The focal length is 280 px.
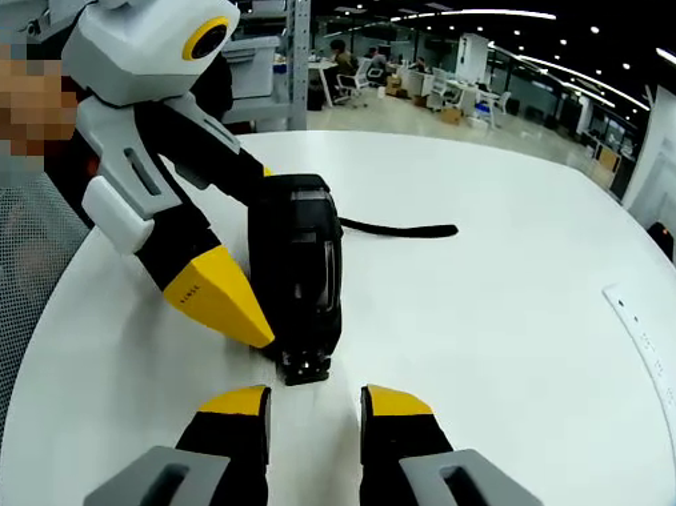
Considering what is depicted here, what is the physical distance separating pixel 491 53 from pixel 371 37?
8.432 ft

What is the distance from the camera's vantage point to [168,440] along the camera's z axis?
0.105m

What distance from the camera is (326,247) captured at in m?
0.124

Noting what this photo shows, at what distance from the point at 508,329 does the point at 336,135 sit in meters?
0.436

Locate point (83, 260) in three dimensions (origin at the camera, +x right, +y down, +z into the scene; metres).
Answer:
(-0.246, 0.008, 0.191)

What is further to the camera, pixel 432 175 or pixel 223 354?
pixel 432 175

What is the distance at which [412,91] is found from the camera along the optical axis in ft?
14.534

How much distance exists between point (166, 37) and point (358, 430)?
20.1 cm

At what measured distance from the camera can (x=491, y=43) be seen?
3.912 m

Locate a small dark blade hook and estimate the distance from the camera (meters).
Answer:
(303,369), 0.141 meters

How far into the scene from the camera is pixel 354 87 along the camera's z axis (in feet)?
12.334

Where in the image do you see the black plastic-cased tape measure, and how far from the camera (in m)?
[298,258], 0.123 m

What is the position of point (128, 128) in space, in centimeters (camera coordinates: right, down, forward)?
(-8.8, -5.3, 8.7)

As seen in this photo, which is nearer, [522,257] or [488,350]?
[488,350]

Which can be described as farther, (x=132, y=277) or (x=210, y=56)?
(x=132, y=277)

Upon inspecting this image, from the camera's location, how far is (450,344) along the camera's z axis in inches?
6.87

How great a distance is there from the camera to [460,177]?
0.399m

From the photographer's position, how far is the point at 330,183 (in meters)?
0.333

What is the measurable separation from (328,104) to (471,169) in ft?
12.546
